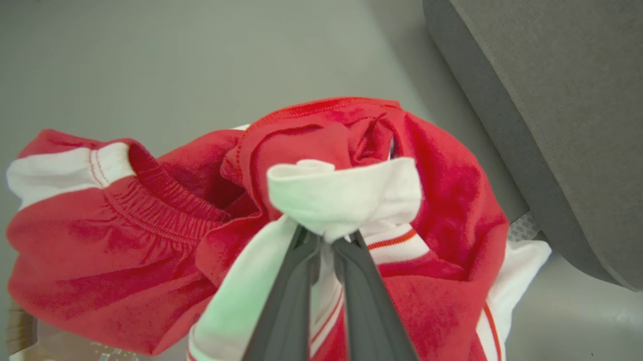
> Length of the straight line joining pixel (106, 81) and pixel (550, 157)?
A. 58.7 cm
B. 101.1 cm
A. 58.7 cm
> What distance separates pixel (106, 81) from the camera?
A. 5.1 cm
B. 17.7 cm
C. 33.0 cm
D. 9.5 cm
C. 33.0 cm
> Tell me if pixel (224, 89) is farther away than pixel (573, 190).
A. Yes
B. No
A. Yes
> what is the distance from camera to pixel (166, 125) minus the distance to pixel (550, 157)
A. 3.3 cm
B. 4.9 cm
B. 4.9 cm
> Depth of pixel (521, 108) from the viewer?
A. 29.4 cm
B. 48.0 cm
A. 29.4 cm
> Could you estimate how far pixel (532, 182) is from the camera?
A. 31.5 cm
B. 14.5 cm
A. 31.5 cm
